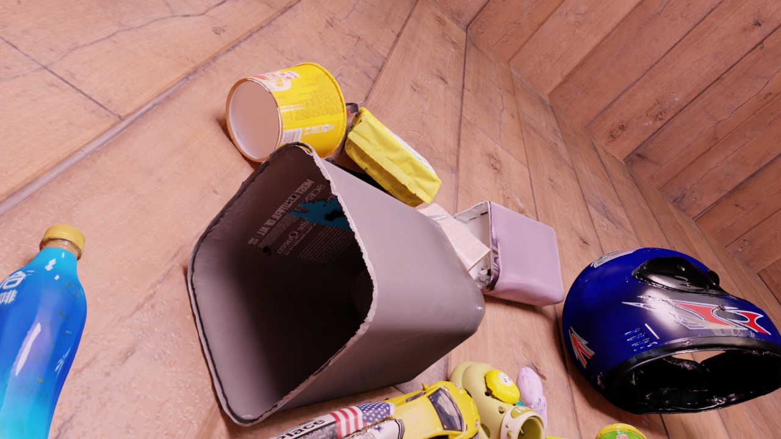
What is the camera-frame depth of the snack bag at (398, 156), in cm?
90.6
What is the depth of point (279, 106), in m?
0.702
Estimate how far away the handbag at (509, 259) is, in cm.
93.9
